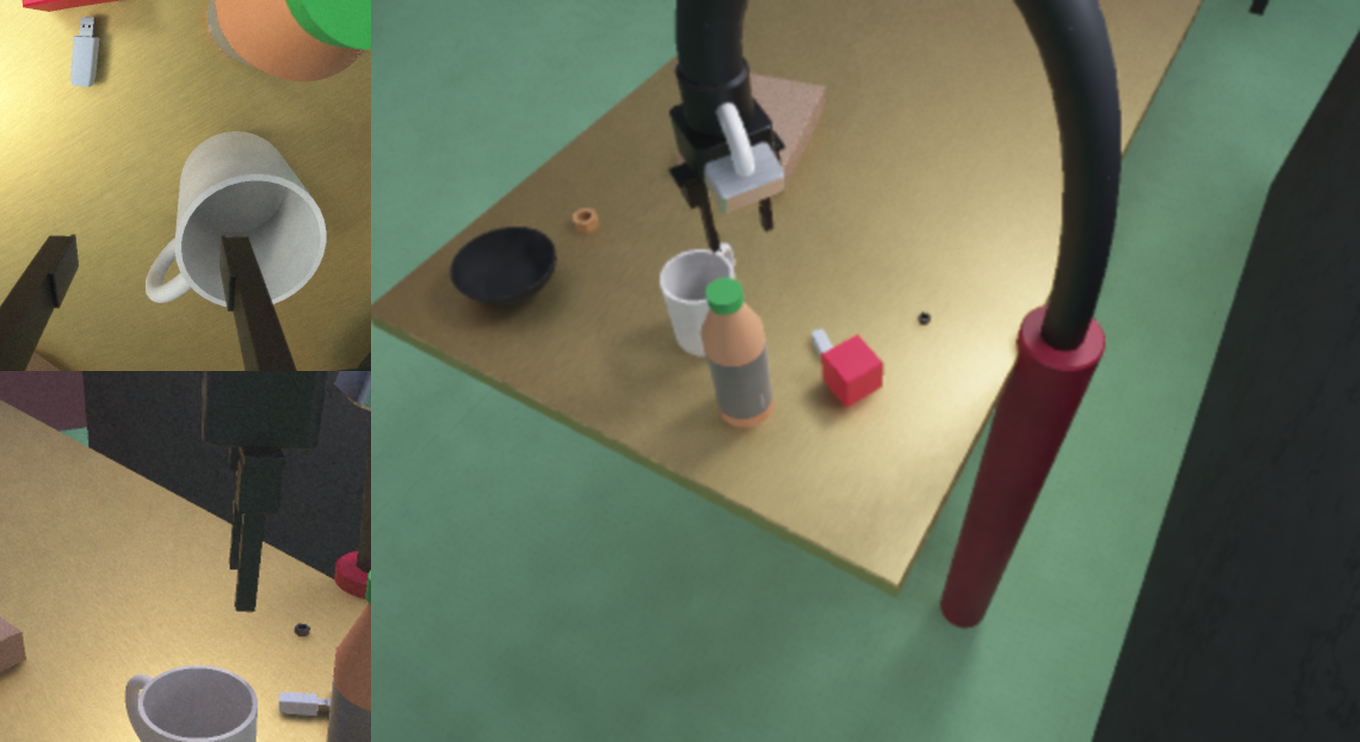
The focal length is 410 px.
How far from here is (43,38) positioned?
0.23 meters

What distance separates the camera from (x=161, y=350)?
0.31 metres

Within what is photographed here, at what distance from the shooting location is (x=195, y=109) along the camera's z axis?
9.75 inches

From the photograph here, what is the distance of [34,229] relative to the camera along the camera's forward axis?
0.28 metres

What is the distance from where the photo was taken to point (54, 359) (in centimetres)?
32.3

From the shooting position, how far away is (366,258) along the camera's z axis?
0.927 feet

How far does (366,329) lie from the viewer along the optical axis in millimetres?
307

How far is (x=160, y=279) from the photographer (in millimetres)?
235
